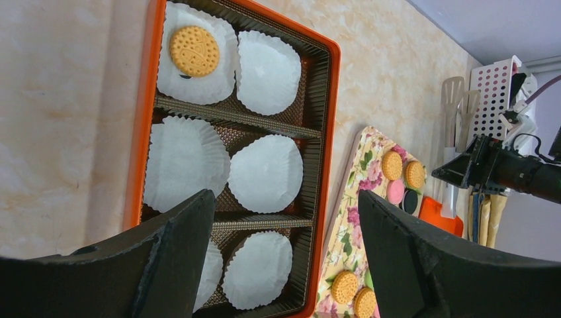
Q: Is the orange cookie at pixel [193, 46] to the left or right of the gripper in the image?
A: Left
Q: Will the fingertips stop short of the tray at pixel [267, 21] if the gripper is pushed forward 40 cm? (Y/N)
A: N
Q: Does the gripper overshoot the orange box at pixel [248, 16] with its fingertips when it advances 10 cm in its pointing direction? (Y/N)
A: N
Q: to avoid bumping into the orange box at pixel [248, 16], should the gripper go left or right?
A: Right
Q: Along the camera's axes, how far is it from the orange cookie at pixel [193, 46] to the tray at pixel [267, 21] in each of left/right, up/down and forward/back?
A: 7.1 cm right, 3.3 cm up and 1.7 cm forward
